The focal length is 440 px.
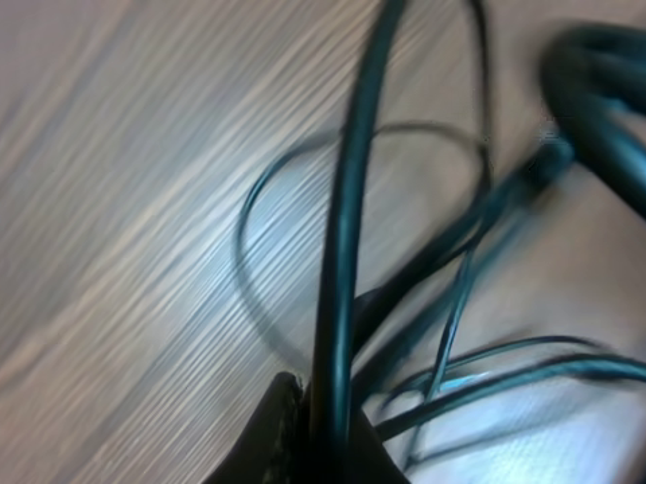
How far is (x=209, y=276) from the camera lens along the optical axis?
290mm

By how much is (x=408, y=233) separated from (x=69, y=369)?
239 millimetres

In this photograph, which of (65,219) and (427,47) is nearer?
(65,219)

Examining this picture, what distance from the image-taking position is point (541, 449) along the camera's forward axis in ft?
0.95

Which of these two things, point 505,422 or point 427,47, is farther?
point 427,47

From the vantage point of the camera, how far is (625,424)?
295 mm

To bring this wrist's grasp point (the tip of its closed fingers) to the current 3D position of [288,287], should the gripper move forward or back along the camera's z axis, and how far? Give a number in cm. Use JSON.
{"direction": "forward", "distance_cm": 19.8}

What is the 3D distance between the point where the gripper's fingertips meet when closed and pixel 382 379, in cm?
20.6

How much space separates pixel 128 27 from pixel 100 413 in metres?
0.27

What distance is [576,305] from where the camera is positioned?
0.30 metres

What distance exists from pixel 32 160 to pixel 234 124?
139mm

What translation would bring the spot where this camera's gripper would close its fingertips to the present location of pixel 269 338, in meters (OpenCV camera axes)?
(-0.033, 0.029, 0.192)

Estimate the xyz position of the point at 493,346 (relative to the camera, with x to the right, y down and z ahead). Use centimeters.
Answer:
(11.5, 7.1, 29.7)

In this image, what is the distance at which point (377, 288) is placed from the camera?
0.30m

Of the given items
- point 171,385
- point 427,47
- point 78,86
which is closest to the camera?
point 171,385

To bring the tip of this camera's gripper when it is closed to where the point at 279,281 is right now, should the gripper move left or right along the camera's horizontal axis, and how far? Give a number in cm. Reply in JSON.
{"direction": "left", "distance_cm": 2.7}

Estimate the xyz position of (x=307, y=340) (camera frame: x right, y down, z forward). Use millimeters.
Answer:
(-10, 65, 289)

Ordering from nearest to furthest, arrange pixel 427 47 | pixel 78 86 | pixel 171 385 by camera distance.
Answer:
pixel 171 385
pixel 78 86
pixel 427 47

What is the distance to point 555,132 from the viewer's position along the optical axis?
320 millimetres

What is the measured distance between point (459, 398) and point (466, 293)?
70 millimetres

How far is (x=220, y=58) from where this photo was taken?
31.3 cm

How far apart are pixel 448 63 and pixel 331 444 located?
32.0 centimetres

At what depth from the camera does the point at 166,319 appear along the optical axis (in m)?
0.28

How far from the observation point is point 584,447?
0.955 feet

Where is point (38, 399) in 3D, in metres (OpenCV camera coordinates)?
(-0.180, 0.100, 0.271)

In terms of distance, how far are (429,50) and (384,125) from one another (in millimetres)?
71
